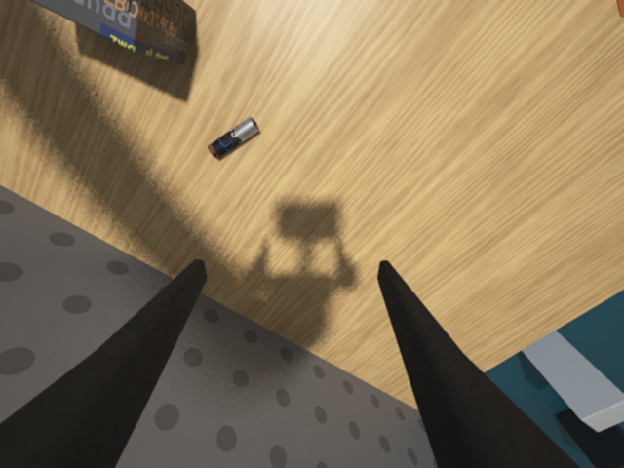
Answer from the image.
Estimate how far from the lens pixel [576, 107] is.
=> 247 mm
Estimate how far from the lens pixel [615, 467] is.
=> 1500 mm
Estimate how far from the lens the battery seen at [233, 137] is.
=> 241 mm
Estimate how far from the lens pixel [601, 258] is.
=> 327 mm
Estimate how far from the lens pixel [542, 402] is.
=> 1743 mm
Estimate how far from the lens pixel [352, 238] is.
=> 307 mm
